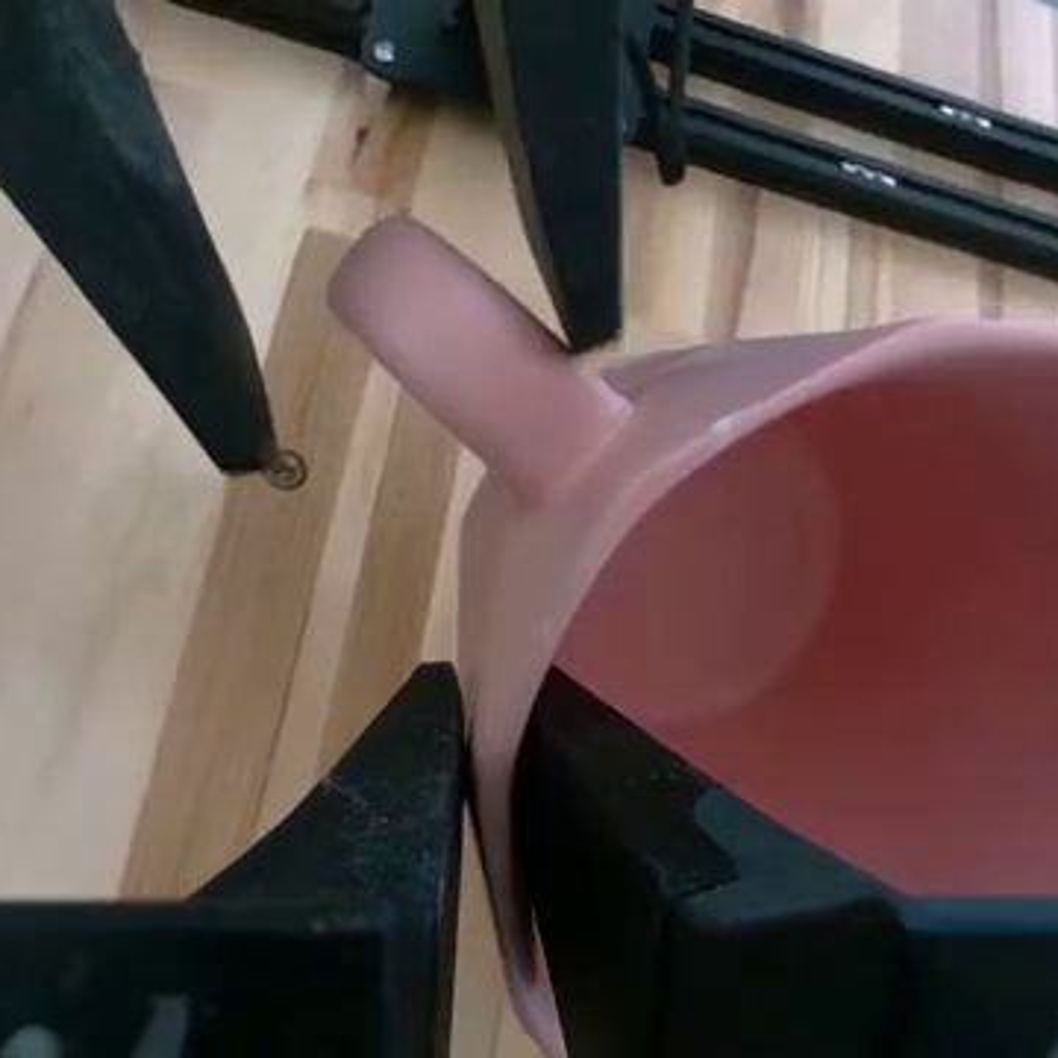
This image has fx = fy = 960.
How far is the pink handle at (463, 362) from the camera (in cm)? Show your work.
Actual size ~ 1.4 cm
Opposite edges: (425, 405), (518, 304)
Size in the image = sqrt((518 - 425)**2 + (405 - 304)**2) = 137 px
Distance = focal length * actual size / size in the image = 960 * 1.4 / 137 = 9.8 cm
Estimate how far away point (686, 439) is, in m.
0.086
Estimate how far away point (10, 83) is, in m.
0.084
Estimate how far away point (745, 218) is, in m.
0.448
